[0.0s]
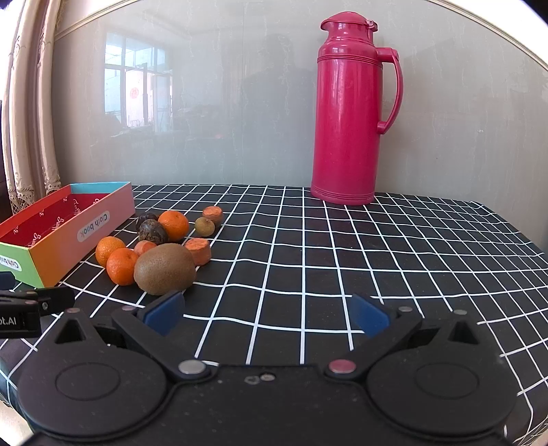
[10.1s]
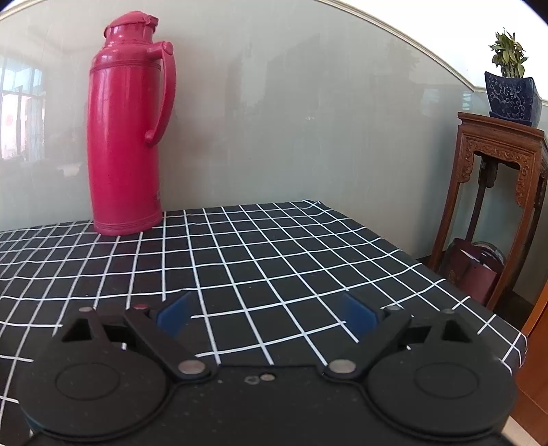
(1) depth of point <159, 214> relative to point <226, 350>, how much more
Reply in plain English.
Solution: Close to 23.3cm.
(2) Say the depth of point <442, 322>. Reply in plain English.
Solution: That's 7.2cm.
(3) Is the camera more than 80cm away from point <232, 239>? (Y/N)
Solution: N.
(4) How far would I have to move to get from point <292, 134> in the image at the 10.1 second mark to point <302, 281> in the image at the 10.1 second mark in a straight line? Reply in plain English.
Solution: Best guess: 37.5cm.
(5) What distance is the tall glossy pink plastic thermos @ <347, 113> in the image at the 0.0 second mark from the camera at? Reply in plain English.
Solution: The camera is 40.0cm from the tall glossy pink plastic thermos @ <347, 113> in the image at the 0.0 second mark.
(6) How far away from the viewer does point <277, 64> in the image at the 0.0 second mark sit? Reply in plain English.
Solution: The depth is 47.1cm.
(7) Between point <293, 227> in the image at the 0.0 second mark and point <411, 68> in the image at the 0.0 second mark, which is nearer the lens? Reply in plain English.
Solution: Point <293, 227> in the image at the 0.0 second mark is nearer.
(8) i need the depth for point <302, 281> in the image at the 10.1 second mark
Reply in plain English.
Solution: 28.5cm.
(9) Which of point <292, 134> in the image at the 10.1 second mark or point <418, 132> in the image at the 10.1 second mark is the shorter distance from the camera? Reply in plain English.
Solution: Should be point <292, 134> in the image at the 10.1 second mark.
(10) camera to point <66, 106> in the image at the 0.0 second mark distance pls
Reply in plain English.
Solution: Point <66, 106> in the image at the 0.0 second mark sits about 52.9cm away.
